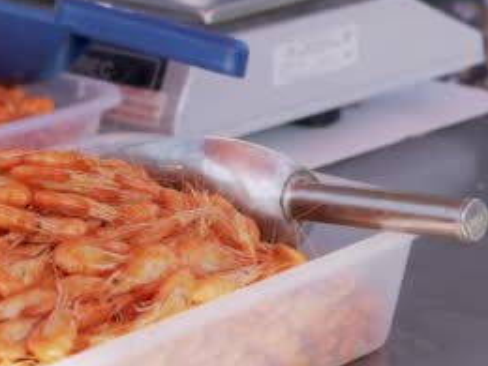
[request] Checking: how far is point 299,81 from my camera right now in feet? Digits only.
[reply] 5.2
[request] From the camera, how far is the metal scoop near 299,190 in feet? Digits only.
[reply] 4.2
[request] How far away from the viewer does the pile of boiled shrimp near 14,258 sit in feet? Digits only.
[reply] 3.9
[request] does point 355,203 sit closer to the lens than the digital weighing scale near 246,2 does
(yes/no)
[reply] Yes.
[request] Can you tell me whether point 59,205 or point 89,98 is closer to the camera?
[reply] point 59,205
[request] Distance from the digital weighing scale near 246,2 to the pile of boiled shrimp near 14,258 in feet? Digits only.
[reply] 1.3
[request] How far are point 59,205 and the metal scoop near 299,190 from each other in feet? Digits only.
[reply] 0.4
[request] distance from point 355,203 to point 89,98 in feet? Digits only.
[reply] 1.0
